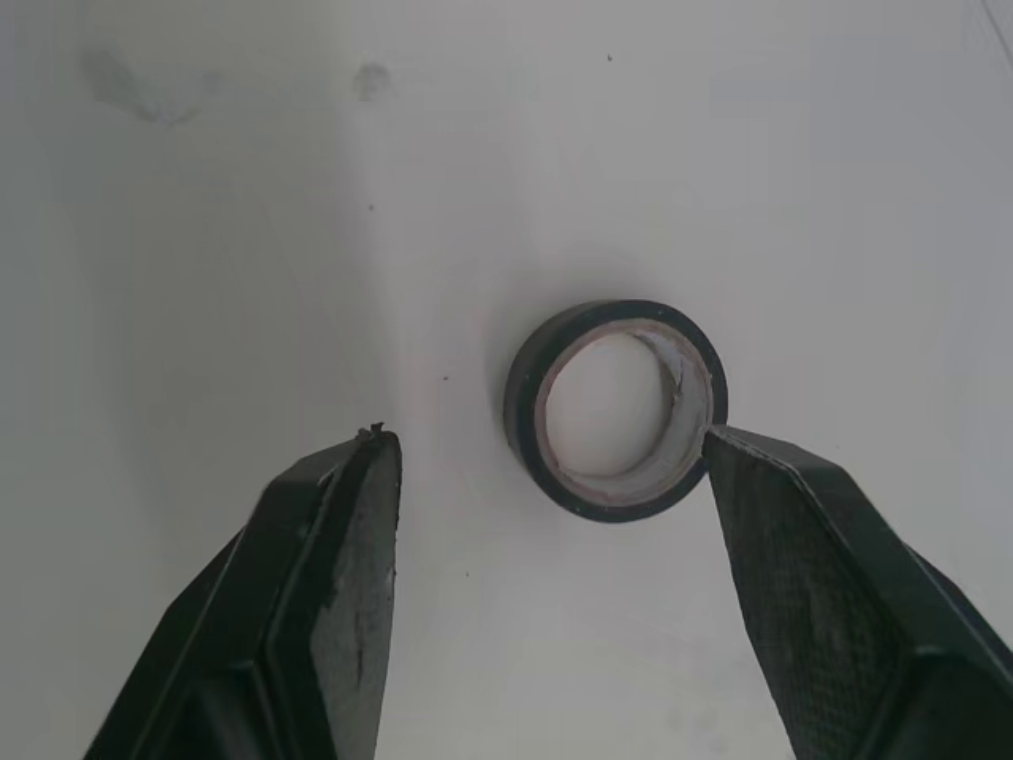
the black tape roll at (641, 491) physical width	2.1 inches
